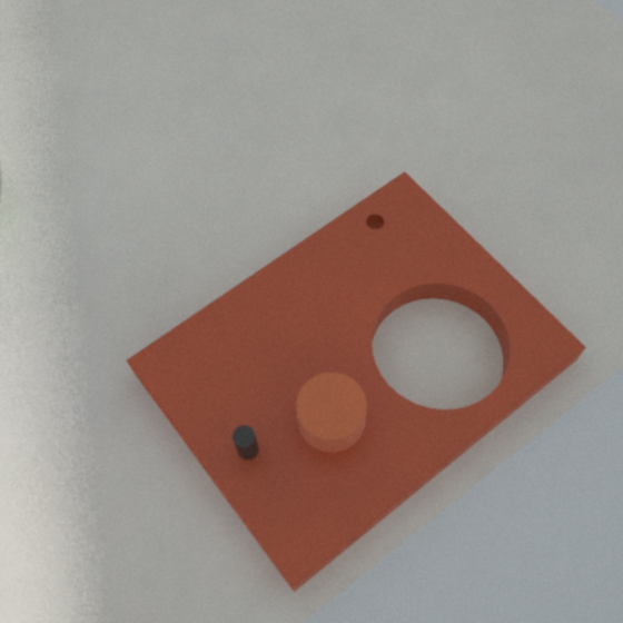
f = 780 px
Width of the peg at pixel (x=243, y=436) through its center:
0.007 metres
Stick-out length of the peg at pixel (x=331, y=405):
0.013 metres
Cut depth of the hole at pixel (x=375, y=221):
0.005 metres
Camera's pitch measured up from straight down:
26°
